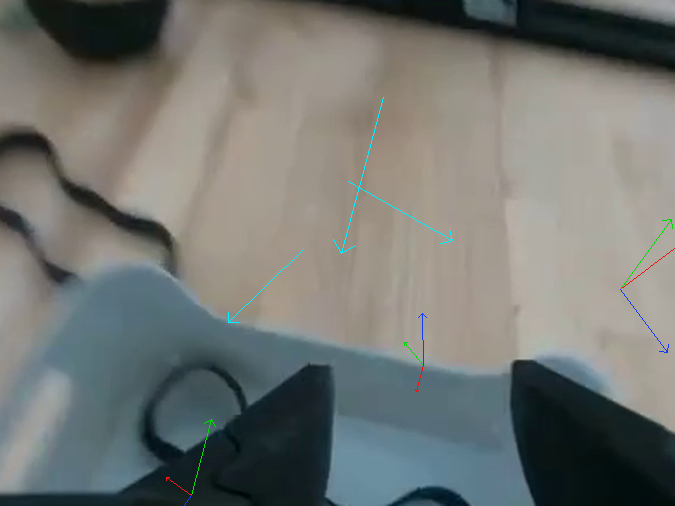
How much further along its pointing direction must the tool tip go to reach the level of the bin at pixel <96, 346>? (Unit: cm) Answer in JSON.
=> {"answer_cm": 8.1}
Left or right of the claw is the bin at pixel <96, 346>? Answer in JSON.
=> {"answer": "left"}
